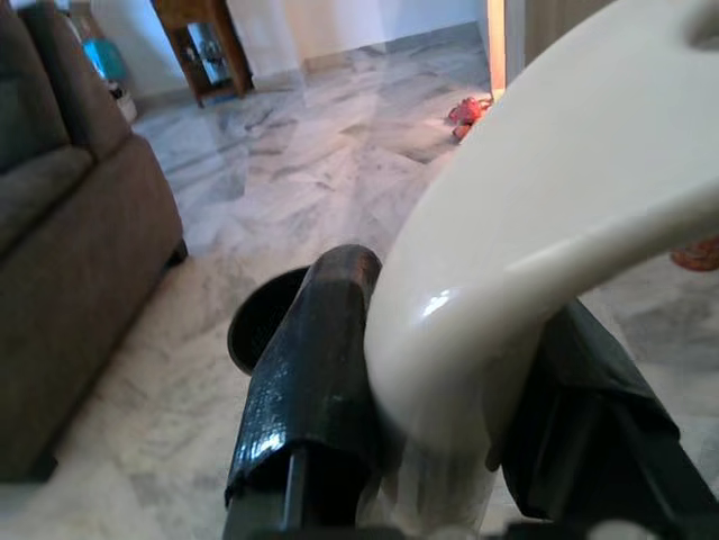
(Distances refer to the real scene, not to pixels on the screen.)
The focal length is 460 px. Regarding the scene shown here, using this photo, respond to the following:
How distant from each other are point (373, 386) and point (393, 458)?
0.013 m

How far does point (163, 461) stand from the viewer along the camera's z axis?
1.008 meters

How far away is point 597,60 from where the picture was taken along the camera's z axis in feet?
0.208

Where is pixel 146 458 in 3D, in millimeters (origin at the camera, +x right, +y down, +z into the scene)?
(-484, 443, 1026)

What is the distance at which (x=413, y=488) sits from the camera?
70 millimetres

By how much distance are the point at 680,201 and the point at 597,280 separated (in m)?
0.013

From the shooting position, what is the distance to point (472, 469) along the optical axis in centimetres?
7.0

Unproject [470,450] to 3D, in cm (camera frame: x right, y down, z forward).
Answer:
(1.6, 2.7, 6.6)

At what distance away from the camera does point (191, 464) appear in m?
0.989

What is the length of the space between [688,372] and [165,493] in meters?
1.081

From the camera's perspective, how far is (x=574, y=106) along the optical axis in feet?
0.206

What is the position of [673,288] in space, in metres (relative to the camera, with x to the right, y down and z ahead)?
(0.699, 0.059, 1.021)

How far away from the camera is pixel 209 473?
96.2 cm

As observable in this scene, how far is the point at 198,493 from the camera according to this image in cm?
93.5

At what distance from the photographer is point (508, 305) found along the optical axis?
6.1 centimetres
